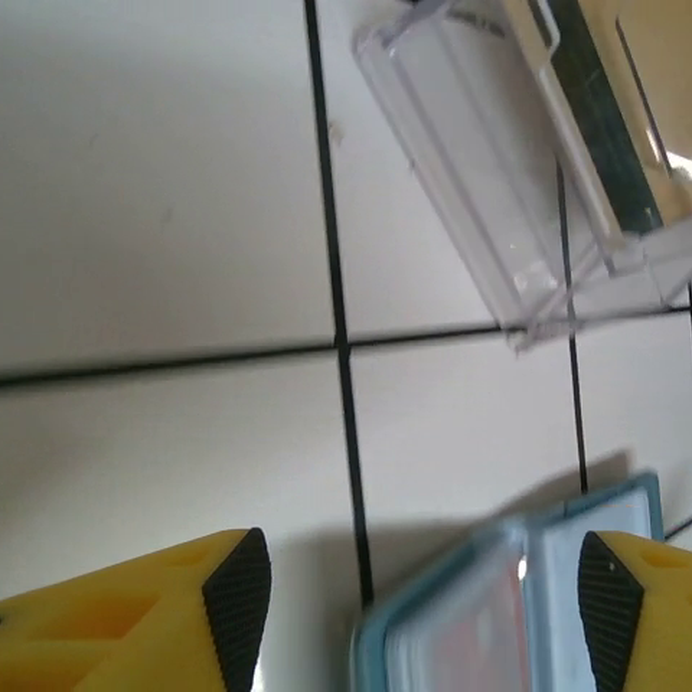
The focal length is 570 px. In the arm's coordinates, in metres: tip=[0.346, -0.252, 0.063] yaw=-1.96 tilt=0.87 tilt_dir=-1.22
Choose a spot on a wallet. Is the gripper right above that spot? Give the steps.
Wallet: pixel (512, 627)
Where the gripper would land: (271, 508)
Gap right in the picture ≈ 0.085 m
Gap up in the picture ≈ -0.049 m
Picture right, in the arm's axes = (cos(yaw), sin(yaw)) = (cos(-1.96), sin(-1.96)) = (-0.379, -0.925)
Picture up, in the arm's axes = (-sin(yaw), cos(yaw)) = (0.925, -0.379)
Move = gap right × picture right + gap up × picture up = 0.085 × (-0.379, -0.925) + (-0.049) × (0.925, -0.379) = (-0.078, -0.060) m
Goal = tip + move = (0.346, -0.252) + (-0.078, -0.060) = (0.268, -0.312) m
Length of the move = √((-0.078)² + (-0.060)²) = 0.098 m
Lined up (within 0.02 m)? 0.098 ≥ 0.02, so no
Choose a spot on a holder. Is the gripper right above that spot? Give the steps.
Holder: pixel (462, 189)
Where the gripper would land: (271, 508)
Gap right in the picture ≈ 0.061 m
Gap up in the picture ≈ 0.090 m
Picture right, in the arm's axes = (cos(yaw), sin(yaw)) = (cos(-1.96), sin(-1.96)) = (-0.379, -0.925)
Picture up, in the arm's axes = (-sin(yaw), cos(yaw)) = (0.925, -0.379)
Move = gap right × picture right + gap up × picture up = 0.061 × (-0.379, -0.925) + 0.090 × (0.925, -0.379) = (0.060, -0.091) m
Goal = tip + move = (0.346, -0.252) + (0.060, -0.091) = (0.406, -0.343) m
Length of the move = √(0.060² + (-0.091)²) = 0.109 m
Lined up (within 0.02 m)? 0.109 ≥ 0.02, so no
